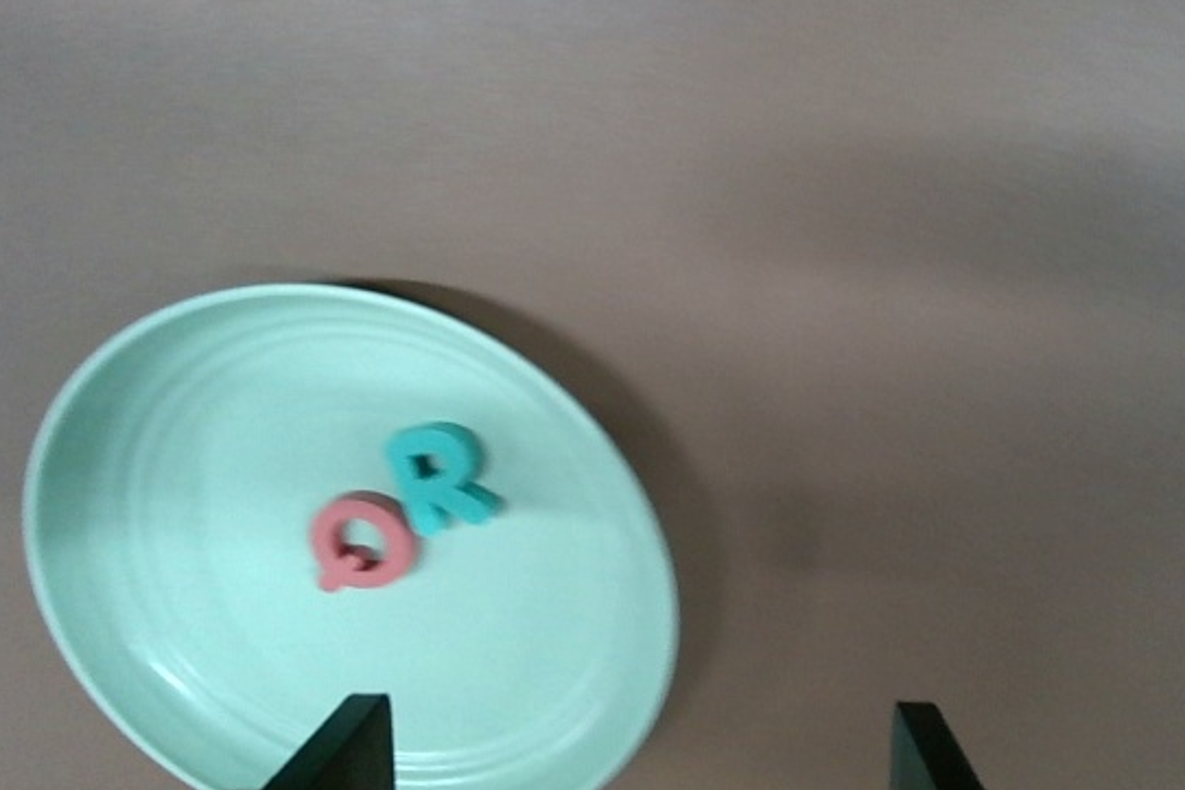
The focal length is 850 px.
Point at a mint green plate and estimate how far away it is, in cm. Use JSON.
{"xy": [123, 613], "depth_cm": 27.7}
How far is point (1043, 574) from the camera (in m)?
0.273
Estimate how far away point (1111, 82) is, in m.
0.221
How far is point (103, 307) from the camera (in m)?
0.256
